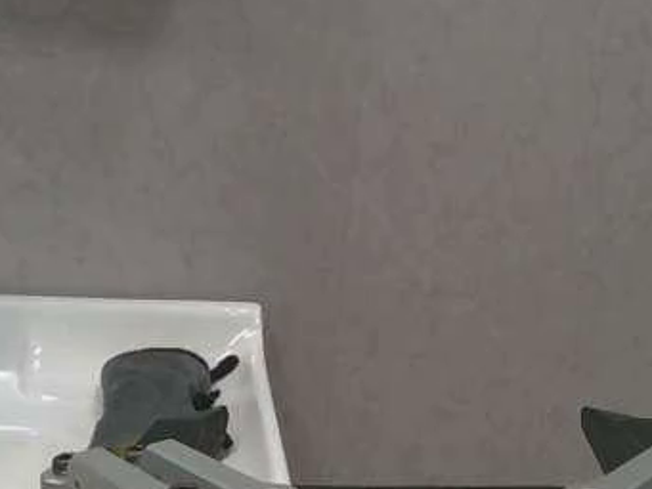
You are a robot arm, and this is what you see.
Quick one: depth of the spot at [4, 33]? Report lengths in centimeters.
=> 67.7 centimeters
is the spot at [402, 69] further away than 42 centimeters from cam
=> yes
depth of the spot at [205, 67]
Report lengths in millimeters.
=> 715 millimeters
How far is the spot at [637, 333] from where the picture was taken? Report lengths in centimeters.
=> 88.3 centimeters
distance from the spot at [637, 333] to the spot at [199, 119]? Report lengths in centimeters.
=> 56.9 centimeters
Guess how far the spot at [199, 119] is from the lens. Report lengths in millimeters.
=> 727 millimeters
